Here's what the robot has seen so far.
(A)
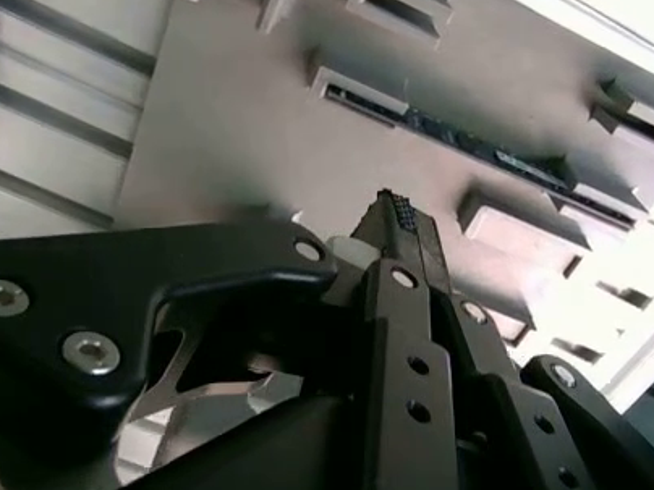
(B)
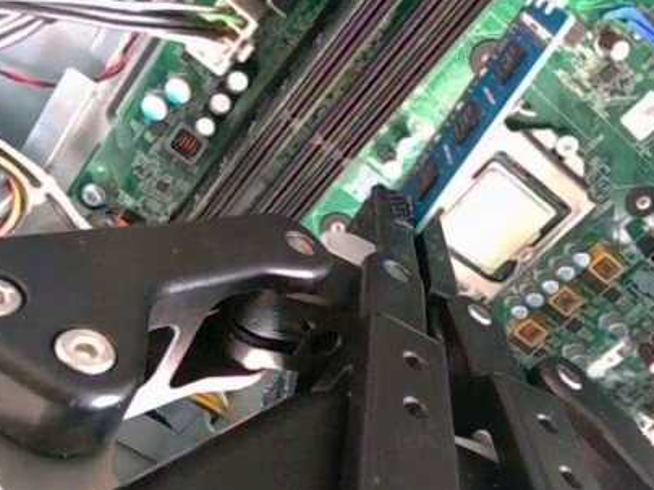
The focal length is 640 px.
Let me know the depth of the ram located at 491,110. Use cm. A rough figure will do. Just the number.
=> 16
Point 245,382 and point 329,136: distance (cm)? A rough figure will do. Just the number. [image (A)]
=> 17
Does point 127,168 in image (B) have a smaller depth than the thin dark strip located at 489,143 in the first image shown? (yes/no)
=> yes
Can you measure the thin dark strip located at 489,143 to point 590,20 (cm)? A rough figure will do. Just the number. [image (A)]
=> 6
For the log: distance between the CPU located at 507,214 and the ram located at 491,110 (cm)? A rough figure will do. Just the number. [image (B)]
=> 7
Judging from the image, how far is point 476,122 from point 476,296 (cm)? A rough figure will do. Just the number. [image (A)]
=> 9
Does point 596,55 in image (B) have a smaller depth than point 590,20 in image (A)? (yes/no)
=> yes
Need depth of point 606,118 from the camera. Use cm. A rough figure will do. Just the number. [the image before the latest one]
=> 25
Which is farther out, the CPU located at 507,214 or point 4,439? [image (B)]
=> CPU located at 507,214
